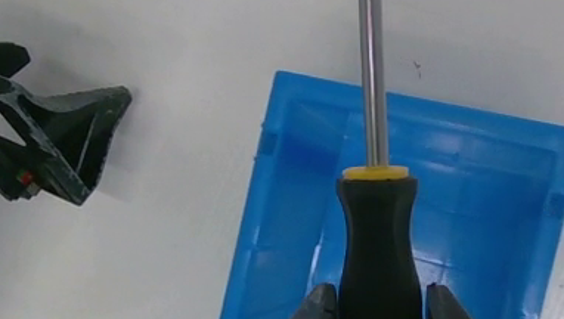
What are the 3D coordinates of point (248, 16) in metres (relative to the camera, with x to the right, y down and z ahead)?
(-0.020, -0.095, 0.446)

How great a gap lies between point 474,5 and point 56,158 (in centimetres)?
26.6

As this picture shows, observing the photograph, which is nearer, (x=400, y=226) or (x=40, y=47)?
(x=400, y=226)

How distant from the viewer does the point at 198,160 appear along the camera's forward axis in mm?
446

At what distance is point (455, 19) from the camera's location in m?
0.403

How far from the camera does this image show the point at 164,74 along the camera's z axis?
0.461 m

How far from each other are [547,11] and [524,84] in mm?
48

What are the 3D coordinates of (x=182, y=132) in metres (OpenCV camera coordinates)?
(-0.065, -0.018, 0.452)

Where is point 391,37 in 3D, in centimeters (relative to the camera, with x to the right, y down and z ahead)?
(7.2, -7.9, 41.4)

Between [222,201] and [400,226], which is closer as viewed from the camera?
[400,226]

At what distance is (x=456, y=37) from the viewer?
0.401 m

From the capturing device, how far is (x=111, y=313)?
45.4 centimetres

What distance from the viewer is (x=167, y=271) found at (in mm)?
445

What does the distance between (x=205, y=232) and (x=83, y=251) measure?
0.297 ft

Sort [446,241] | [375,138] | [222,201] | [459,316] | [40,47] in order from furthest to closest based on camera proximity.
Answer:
[40,47] > [222,201] > [446,241] > [375,138] > [459,316]

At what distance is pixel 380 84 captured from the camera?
0.134 m

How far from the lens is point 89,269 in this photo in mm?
462

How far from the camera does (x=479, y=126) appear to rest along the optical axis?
28.3 centimetres

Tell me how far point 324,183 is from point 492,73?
127mm

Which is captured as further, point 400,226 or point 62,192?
point 62,192

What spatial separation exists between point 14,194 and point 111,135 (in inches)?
2.70

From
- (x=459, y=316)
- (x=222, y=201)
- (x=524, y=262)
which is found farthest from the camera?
(x=222, y=201)

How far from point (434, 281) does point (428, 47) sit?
0.149 metres
